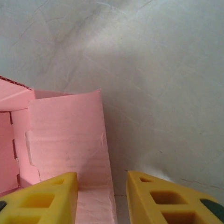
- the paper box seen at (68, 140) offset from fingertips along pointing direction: 0.8 centimeters.
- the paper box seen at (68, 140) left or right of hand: Left.
